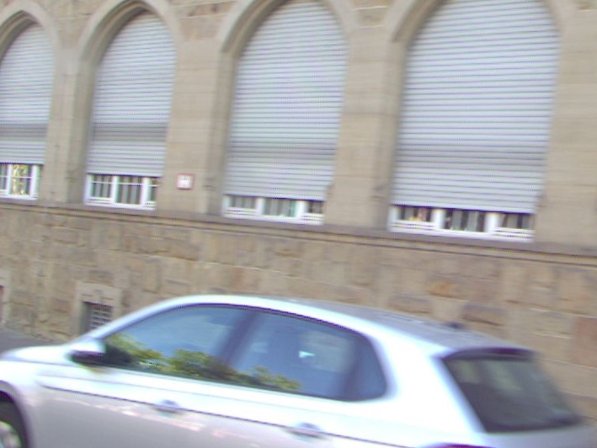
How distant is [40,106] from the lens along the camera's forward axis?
13948 millimetres

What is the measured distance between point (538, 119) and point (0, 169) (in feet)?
32.0

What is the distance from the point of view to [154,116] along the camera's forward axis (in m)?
12.2

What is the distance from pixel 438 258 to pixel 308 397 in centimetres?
498

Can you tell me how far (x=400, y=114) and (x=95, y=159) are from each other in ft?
17.8

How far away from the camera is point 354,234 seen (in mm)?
9260

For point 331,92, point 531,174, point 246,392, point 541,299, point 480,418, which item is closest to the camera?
point 480,418

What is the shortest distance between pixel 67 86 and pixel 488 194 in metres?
7.13

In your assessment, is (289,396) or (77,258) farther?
(77,258)

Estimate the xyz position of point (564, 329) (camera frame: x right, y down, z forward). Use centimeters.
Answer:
(251, 95, 753)

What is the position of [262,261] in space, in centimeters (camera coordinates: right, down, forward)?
(-40, 44, 1015)

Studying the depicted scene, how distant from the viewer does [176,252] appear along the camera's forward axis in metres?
11.1

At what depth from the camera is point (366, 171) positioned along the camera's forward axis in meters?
9.31

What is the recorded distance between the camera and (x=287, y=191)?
34.1ft

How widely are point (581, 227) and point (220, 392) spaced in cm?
471

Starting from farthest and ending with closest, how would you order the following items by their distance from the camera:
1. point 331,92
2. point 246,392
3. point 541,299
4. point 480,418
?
point 331,92 > point 541,299 > point 246,392 > point 480,418

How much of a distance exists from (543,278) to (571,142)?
1.28m

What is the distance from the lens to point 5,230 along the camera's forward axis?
13779 millimetres

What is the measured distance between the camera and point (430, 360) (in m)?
3.56

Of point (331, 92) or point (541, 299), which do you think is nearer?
point (541, 299)

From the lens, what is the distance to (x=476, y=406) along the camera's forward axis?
3394mm

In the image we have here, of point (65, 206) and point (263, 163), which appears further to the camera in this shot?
point (65, 206)

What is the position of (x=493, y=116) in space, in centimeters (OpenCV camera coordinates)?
(205, -109, 865)
